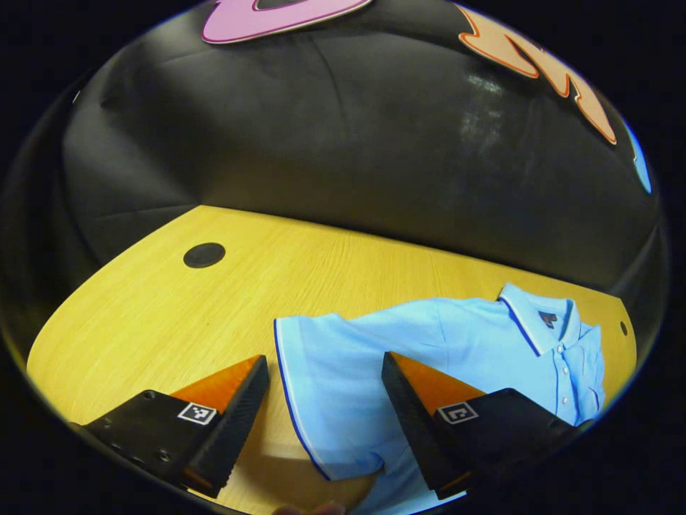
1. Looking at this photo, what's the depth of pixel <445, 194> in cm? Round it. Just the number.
25
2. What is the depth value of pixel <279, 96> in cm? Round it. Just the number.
19
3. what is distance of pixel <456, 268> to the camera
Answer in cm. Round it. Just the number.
26
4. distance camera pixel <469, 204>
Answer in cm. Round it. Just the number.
25
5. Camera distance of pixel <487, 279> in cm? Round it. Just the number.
25
